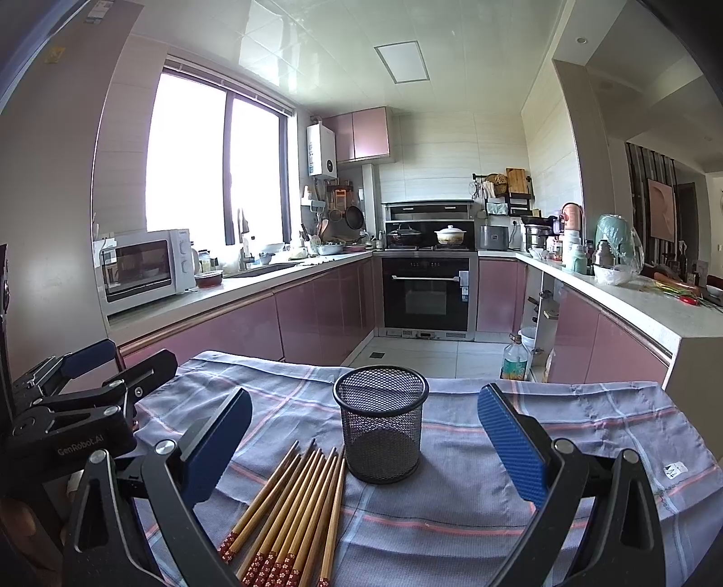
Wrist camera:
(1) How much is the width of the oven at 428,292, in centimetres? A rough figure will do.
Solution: 83
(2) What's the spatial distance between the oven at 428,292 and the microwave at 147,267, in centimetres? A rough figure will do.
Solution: 209
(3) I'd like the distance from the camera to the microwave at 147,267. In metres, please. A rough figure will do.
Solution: 0.74
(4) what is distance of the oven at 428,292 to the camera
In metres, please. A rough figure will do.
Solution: 2.36
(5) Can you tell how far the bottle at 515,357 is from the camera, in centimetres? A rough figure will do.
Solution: 153
